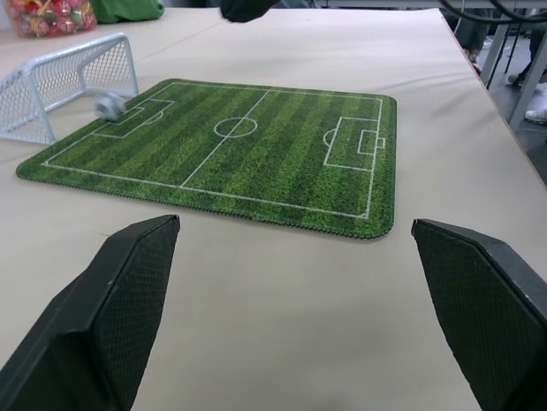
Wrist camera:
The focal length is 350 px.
[request] How far does the surface at (97,226) lie from the point of view of this shot?
[A] 120 mm
[B] 267 mm
[C] 179 mm
[reply] C
[request] Tell me the distance from the viewpoint to the surface at (414,200).
[A] 190 mm
[B] 97 mm
[C] 371 mm
[reply] A
[request] I need to know which is nearer the camera, the surface at (155,166) or the surface at (94,277).
[A] the surface at (155,166)
[B] the surface at (94,277)
[reply] B
